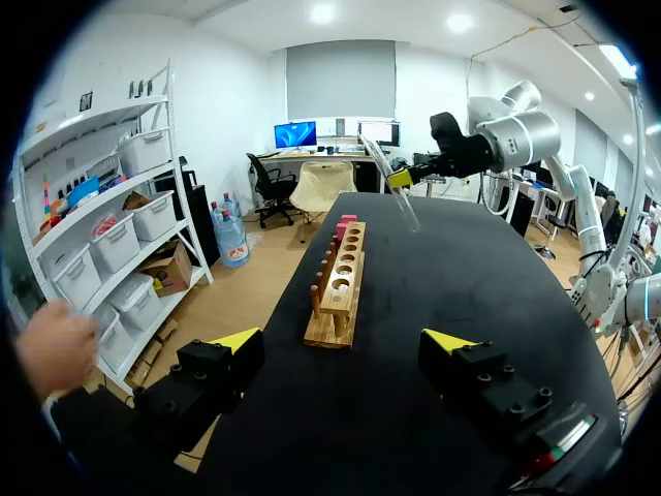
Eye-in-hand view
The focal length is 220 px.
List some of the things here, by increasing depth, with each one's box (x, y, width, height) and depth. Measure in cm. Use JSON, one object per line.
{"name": "wooden test tube rack", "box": [304, 222, 62, 126], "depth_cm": 27.0}
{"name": "cardboard box", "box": [155, 318, 23, 26], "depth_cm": 106.4}
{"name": "cardboard box", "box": [139, 241, 53, 57], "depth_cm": 109.2}
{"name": "blue water bottle", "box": [215, 210, 35, 58], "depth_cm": 160.3}
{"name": "beige chair", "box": [289, 161, 68, 62], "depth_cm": 202.9}
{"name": "black office chair", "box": [247, 153, 50, 75], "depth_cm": 213.6}
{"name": "computer monitor", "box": [358, 121, 42, 26], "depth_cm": 257.2}
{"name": "computer monitor", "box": [275, 121, 42, 28], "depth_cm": 259.6}

